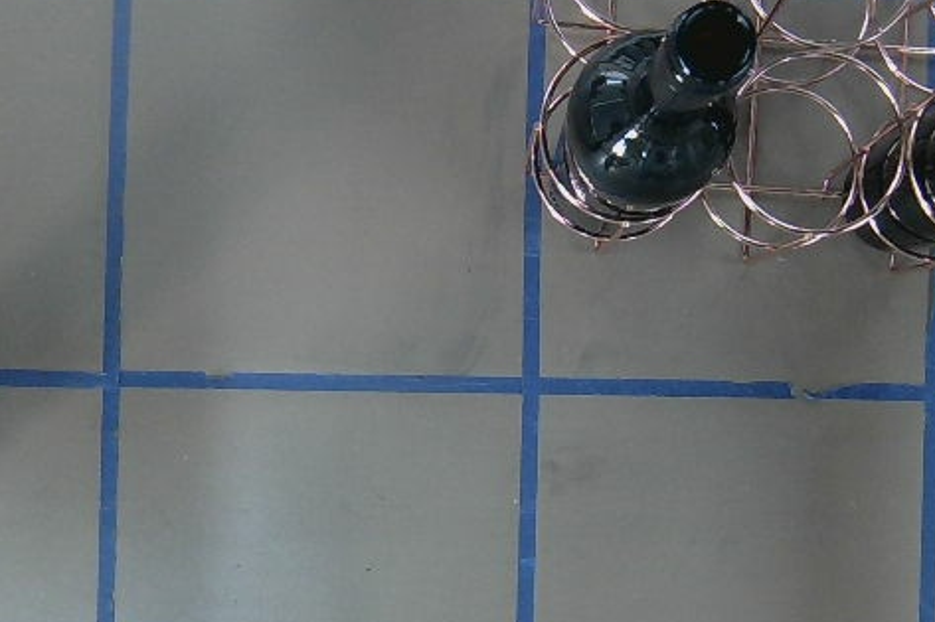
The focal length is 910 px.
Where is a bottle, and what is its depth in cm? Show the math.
Location: (651, 121)
Edge pixels: (574, 85), (735, 124)
Apparent span = sqrt((735 - 574)^2 + (124 - 85)^2) = 166 px
Real span ≈ 6.7 cm
Depth = focal length * real span / apparent span = 910 * 6.7 / 166 = 36.7 cm
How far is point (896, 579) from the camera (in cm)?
54.0
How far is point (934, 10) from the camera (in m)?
0.54
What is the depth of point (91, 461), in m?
0.53
